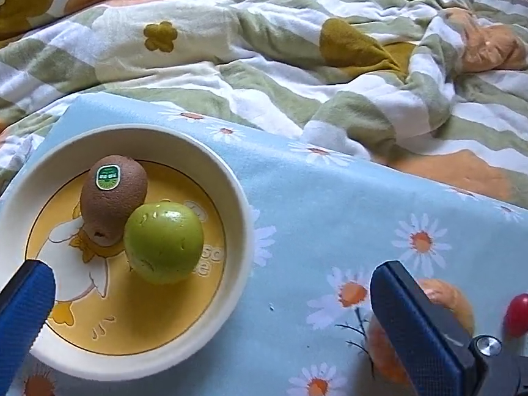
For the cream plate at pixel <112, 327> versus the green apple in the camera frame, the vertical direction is down.
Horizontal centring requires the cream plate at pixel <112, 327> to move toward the right.
